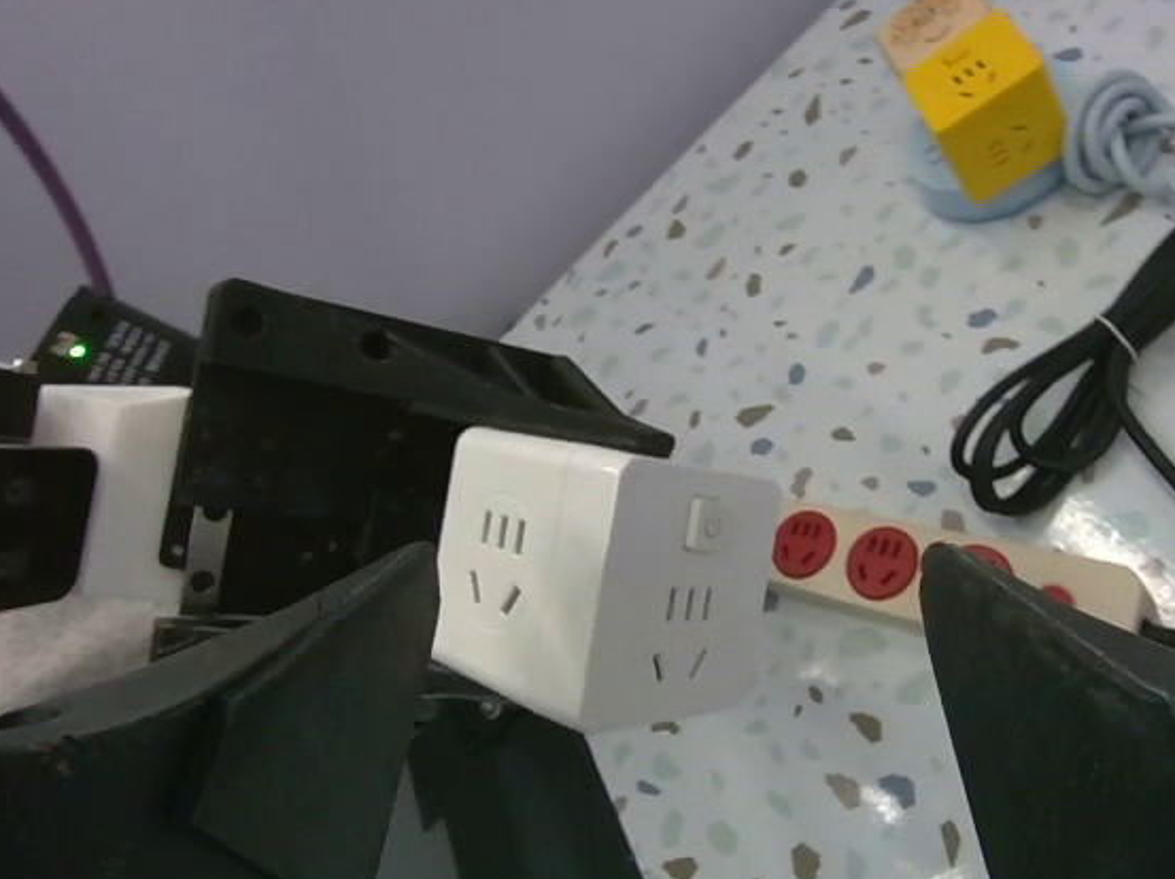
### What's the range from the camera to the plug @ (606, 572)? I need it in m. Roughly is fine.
I'd say 0.17 metres.

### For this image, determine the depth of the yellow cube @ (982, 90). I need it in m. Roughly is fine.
0.41 metres from the camera.

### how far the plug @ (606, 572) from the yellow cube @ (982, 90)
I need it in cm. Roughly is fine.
Approximately 36 centimetres.

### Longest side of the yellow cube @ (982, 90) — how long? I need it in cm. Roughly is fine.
Approximately 8 centimetres.

